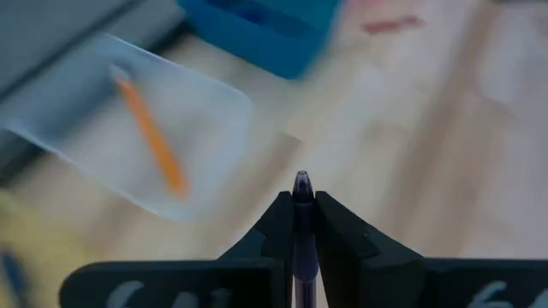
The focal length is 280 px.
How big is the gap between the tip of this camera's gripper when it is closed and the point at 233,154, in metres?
0.19

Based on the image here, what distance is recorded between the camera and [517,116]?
320mm

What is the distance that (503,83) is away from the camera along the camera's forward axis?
1.129 feet

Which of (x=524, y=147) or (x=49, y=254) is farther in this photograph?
(x=524, y=147)

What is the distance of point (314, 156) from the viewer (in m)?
0.29

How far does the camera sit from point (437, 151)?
298 millimetres

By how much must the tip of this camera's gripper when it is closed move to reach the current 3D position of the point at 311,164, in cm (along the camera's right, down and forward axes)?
(2.6, -1.1, 17.9)

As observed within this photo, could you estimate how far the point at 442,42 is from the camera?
0.38 meters

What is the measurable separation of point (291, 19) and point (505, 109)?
29.6 cm

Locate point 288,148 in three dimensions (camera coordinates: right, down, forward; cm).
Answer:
(1.2, -0.9, 29.7)

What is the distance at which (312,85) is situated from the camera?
340mm

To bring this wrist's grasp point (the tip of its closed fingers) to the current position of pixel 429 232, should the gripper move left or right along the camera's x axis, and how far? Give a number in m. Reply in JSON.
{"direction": "right", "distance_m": 0.132}

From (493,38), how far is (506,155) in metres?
0.19

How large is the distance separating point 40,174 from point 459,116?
457 mm

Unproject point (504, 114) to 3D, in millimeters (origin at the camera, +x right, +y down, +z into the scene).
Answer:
(267, -50, 322)

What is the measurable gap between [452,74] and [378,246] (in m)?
0.37

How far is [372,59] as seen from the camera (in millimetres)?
362

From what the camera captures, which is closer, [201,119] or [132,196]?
[132,196]

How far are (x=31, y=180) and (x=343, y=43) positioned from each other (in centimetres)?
39.4

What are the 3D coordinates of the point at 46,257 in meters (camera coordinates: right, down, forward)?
(-0.202, 0.089, 0.241)

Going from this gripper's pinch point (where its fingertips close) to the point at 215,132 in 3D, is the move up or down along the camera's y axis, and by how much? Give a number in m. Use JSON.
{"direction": "up", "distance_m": 0.046}

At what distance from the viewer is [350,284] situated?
6.3cm

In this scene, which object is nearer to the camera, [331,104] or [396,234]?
[396,234]

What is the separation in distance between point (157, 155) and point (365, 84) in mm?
255

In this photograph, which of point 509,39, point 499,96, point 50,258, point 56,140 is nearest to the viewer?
point 50,258

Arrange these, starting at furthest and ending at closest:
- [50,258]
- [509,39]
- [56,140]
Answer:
[509,39]
[56,140]
[50,258]

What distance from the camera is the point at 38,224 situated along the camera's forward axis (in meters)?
0.25
